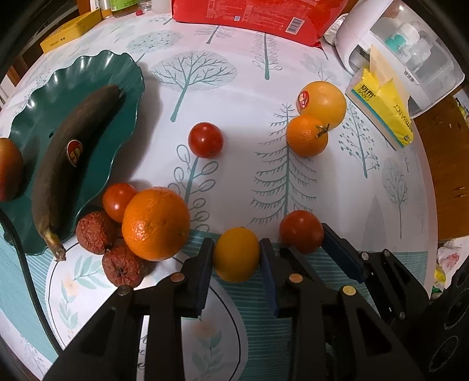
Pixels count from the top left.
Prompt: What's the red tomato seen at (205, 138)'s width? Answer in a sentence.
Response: I'd estimate 26 mm.

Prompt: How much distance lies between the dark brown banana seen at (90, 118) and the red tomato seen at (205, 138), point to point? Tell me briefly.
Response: roughly 104 mm

